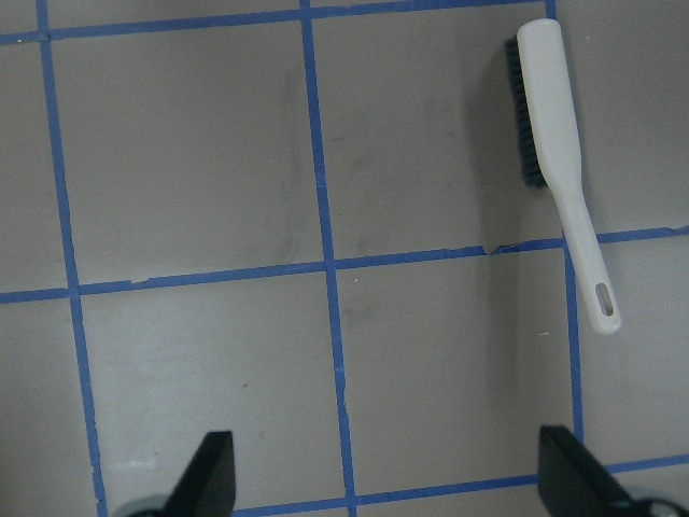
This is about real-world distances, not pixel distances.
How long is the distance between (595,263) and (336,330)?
0.794 feet

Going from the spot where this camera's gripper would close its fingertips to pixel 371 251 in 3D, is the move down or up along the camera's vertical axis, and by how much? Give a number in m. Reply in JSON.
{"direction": "up", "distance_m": 0.064}

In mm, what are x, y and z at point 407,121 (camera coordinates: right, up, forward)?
(55, 130, 481)

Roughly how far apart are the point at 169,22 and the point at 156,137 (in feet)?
0.353

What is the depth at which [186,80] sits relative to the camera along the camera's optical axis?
0.468 meters

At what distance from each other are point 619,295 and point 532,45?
26.1cm

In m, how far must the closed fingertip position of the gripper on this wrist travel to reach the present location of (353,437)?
0.361

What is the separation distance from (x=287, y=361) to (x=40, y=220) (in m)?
0.270

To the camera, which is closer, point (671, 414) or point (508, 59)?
point (508, 59)

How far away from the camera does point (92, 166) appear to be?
46.7 centimetres

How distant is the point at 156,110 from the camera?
468 millimetres

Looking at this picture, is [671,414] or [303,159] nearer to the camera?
[303,159]

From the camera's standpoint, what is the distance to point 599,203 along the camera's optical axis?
49.6cm

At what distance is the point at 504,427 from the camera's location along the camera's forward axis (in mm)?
506

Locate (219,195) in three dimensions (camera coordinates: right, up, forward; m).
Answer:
(-0.126, 0.057, 0.476)

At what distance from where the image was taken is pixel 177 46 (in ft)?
1.527

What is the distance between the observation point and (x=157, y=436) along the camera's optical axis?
488mm

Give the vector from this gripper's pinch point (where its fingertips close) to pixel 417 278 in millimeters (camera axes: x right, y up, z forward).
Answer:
(54, 37, 332)

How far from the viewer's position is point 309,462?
49.7 cm

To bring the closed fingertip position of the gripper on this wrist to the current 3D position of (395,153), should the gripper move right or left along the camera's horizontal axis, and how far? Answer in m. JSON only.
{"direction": "right", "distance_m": 0.032}

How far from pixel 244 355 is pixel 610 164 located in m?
0.409

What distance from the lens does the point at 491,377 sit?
0.502 meters

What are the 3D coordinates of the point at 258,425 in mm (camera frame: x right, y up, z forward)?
(-91, -169, 493)

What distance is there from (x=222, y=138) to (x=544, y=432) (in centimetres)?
40.9
